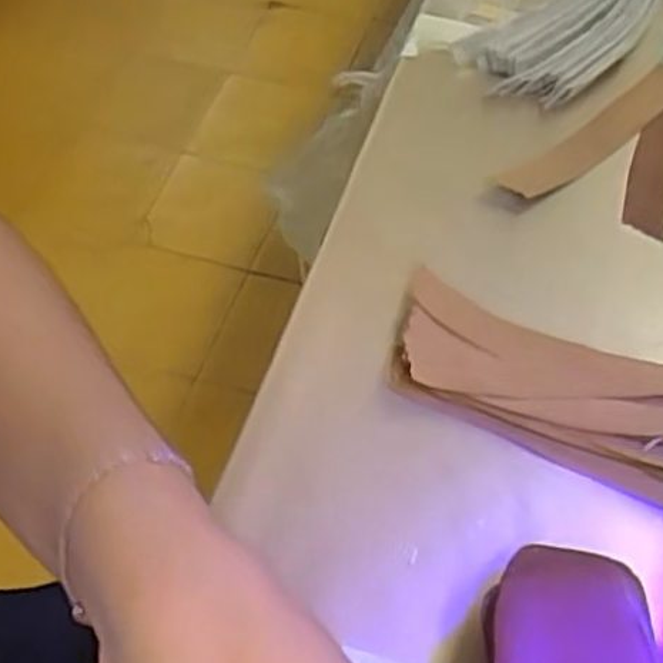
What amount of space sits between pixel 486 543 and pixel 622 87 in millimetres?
283

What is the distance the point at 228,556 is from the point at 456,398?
0.699ft

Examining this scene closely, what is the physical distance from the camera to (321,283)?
1.494ft

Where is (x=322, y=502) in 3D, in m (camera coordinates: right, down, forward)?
(-0.003, 0.076, 0.398)

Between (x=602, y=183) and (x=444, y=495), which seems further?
(x=602, y=183)

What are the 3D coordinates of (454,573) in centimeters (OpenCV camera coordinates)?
(5.2, 10.3, 37.4)

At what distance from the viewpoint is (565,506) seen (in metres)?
0.38

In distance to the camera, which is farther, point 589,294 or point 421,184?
point 421,184

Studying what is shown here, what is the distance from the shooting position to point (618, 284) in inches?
17.51

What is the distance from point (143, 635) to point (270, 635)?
27mm

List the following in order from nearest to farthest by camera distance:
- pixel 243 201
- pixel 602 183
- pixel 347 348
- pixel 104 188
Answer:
pixel 347 348 → pixel 602 183 → pixel 243 201 → pixel 104 188

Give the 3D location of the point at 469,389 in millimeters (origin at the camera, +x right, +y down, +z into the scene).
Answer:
(63, 27, 407)

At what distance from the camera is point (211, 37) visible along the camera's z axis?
1724 mm

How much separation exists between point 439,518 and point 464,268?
5.44 inches

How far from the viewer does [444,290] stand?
0.44 m

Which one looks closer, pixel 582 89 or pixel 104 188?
pixel 582 89

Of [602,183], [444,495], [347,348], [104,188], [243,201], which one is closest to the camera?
[444,495]

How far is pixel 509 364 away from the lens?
41.4 cm

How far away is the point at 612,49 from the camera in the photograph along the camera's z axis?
52.0 centimetres

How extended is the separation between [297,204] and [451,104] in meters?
0.20

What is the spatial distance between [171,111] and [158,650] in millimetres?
1583

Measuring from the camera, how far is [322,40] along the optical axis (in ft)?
5.46

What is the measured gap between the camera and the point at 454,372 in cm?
41.1
